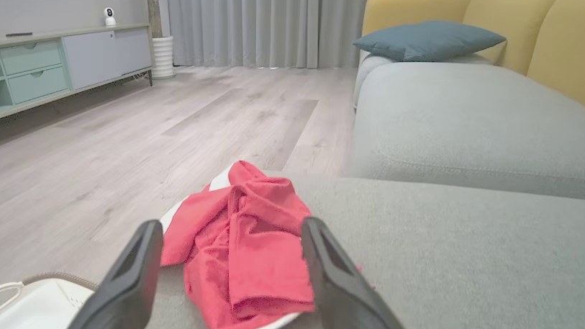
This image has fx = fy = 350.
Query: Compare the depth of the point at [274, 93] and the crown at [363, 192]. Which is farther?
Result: Not in the image
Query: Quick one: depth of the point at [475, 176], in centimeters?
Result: 66.4
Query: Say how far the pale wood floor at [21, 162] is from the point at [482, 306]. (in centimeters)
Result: 183.7
